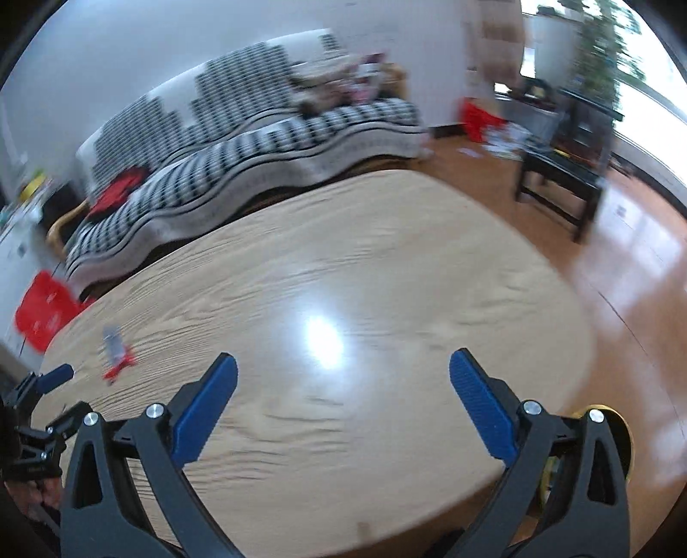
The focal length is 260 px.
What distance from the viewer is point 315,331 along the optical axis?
287 mm

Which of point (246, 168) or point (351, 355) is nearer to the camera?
point (351, 355)

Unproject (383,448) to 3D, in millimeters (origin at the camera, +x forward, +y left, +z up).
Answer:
(192, -33, -144)

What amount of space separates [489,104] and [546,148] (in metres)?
0.927

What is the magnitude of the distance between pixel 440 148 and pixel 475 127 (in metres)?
0.416

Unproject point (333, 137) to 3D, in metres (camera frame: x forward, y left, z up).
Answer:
(0.788, 0.038, 0.478)

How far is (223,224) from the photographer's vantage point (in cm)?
83.2

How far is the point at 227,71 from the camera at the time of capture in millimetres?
893

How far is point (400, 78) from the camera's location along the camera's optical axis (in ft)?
2.552

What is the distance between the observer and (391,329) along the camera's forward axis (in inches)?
10.70

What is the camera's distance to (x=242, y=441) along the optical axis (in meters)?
0.211

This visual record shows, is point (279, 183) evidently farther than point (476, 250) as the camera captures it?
Yes

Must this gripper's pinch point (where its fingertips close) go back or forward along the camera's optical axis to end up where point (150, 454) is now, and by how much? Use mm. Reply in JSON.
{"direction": "back", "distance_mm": 85}

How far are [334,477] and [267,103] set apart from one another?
138.7cm

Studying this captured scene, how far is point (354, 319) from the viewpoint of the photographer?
28.8 cm

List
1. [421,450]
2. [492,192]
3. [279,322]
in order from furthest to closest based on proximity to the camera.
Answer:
[492,192] → [279,322] → [421,450]

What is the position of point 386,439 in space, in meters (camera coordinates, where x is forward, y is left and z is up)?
(0.197, -0.036, -0.137)

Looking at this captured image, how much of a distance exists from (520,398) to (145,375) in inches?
18.03

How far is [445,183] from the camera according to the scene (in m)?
1.266

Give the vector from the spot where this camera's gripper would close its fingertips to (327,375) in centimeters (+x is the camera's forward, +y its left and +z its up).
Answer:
(11.9, 1.8, -5.7)

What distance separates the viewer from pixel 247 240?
0.433 metres

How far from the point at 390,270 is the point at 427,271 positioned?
0.151 feet

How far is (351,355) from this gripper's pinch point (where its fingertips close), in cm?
13.6

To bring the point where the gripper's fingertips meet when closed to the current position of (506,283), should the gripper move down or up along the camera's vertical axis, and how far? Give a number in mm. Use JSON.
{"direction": "up", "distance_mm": 34}

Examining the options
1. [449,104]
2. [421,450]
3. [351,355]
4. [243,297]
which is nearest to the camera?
[421,450]

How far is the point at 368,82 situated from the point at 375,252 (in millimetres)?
852

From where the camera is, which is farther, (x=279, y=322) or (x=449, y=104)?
(x=449, y=104)
